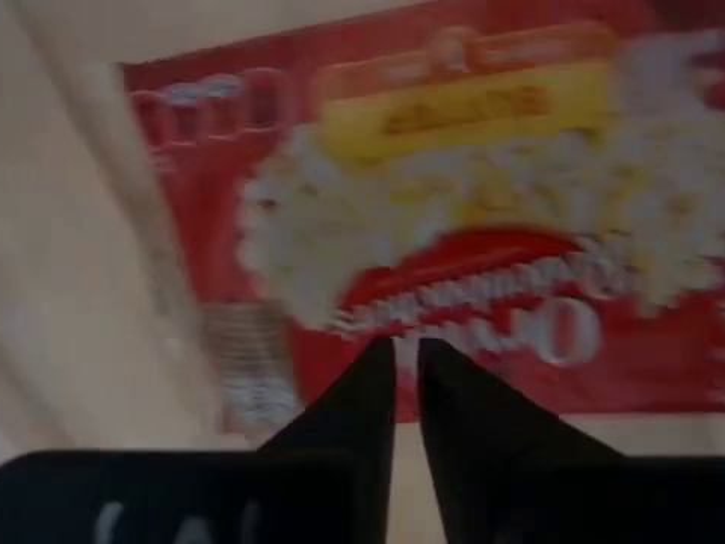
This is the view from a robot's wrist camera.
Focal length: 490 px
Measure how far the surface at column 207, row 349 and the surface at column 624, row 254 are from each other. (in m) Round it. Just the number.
0.11
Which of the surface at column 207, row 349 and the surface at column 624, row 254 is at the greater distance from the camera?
surface at column 207, row 349
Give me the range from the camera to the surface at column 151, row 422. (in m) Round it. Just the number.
0.16
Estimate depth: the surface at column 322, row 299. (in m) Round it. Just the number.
0.12
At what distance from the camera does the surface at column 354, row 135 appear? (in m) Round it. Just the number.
0.11
